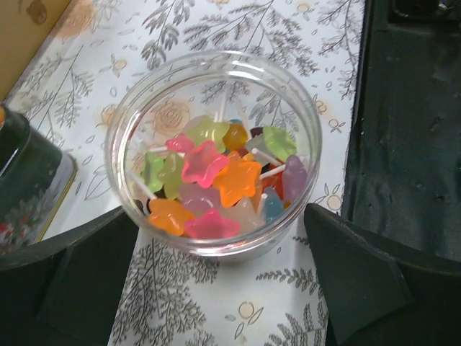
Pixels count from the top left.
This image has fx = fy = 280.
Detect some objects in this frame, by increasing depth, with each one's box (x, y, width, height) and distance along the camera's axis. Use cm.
star-shaped candy lollipop: [184, 208, 56, 31], 11.2 cm
star-shaped candy lollipop: [220, 198, 45, 36], 11.5 cm
star-shaped candy lollipop: [148, 198, 46, 38], 11.6 cm
star-shaped candy lollipop: [264, 187, 20, 36], 11.7 cm
star-shaped candy lollipop: [179, 184, 41, 32], 11.8 cm
star-shaped candy lollipop: [250, 179, 14, 31], 11.8 cm
star-shaped candy lollipop: [212, 152, 49, 56], 12.0 cm
star-shaped candy lollipop: [282, 155, 26, 48], 12.4 cm
star-shaped candy lollipop: [182, 141, 47, 47], 12.4 cm
star-shaped candy lollipop: [158, 153, 26, 47], 12.5 cm
star-shaped candy lollipop: [141, 151, 23, 41], 12.8 cm
star-shaped candy lollipop: [166, 133, 28, 20], 13.3 cm
star-shaped candy lollipop: [263, 126, 34, 36], 13.5 cm
star-shaped candy lollipop: [245, 136, 24, 30], 13.7 cm
star-shaped candy lollipop: [186, 117, 44, 36], 13.8 cm
star-shaped candy lollipop: [182, 115, 28, 18], 14.3 cm
dark green tin: [0, 105, 76, 149], 14.5 cm

